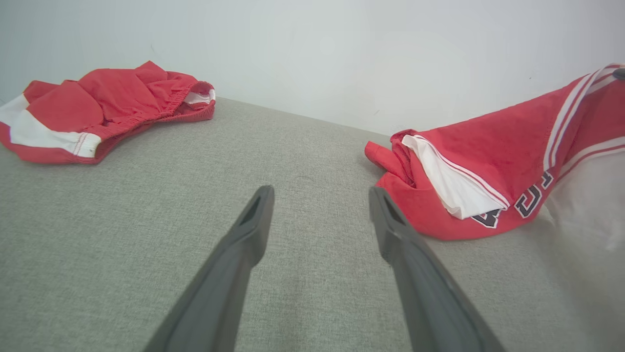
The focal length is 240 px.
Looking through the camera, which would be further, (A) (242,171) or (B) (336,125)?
(B) (336,125)

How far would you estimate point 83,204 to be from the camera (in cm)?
19.4

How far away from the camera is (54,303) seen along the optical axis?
5.62 inches

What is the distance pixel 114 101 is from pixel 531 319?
518mm

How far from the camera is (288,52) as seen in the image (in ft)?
1.877

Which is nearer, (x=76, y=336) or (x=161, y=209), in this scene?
(x=76, y=336)

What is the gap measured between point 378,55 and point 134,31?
58.2cm

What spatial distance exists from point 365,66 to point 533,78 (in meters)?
0.483

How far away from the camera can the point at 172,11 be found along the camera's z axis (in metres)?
0.513

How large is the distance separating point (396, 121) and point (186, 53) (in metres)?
0.575

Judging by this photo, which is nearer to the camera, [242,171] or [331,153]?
[242,171]

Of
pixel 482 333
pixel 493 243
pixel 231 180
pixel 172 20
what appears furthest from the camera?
pixel 172 20

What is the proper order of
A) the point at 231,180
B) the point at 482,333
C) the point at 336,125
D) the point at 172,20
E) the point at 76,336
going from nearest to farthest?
the point at 482,333 < the point at 76,336 < the point at 231,180 < the point at 336,125 < the point at 172,20

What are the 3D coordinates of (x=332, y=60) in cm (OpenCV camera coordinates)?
(4.7, -31.0, 58.7)

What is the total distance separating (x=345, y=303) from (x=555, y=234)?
0.357 m

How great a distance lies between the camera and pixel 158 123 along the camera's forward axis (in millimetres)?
307

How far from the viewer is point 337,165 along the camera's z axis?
1.053ft

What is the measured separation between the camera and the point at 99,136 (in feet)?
0.745

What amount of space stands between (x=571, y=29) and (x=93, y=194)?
1025mm

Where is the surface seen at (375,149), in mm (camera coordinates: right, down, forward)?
(83, -48, 316)

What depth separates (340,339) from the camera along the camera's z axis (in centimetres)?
17.0

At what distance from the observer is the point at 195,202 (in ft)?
0.723

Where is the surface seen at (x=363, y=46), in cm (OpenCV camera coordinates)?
(12.2, -33.9, 57.4)
